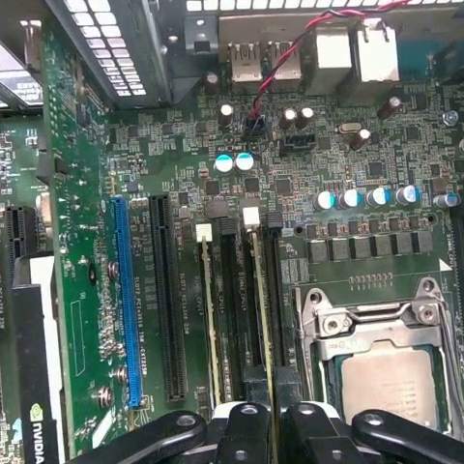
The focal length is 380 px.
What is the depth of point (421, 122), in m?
0.190
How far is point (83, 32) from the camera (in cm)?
11.6
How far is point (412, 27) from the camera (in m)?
0.164
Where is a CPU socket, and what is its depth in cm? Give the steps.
Location: (388, 378)
Edge pixels: (305, 372), (456, 358)
Apparent size = √((456 − 305)² + (372 − 358)²) = 152 px
True size ≈ 7.4 cm
Depth = focal length × true size ÷ apparent size = 380 × 7.4 ÷ 152 = 18.5 cm
